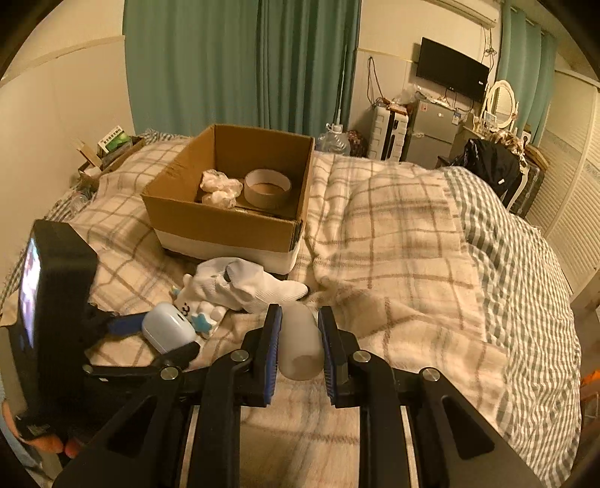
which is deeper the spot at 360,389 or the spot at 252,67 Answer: The farther one is the spot at 252,67.
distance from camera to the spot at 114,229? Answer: It's roughly 0.253 m from the lens.
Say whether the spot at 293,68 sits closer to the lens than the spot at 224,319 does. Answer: no
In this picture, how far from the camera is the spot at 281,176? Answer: Roughly 0.400 m.
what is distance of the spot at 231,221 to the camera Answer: The depth is 0.216 m.
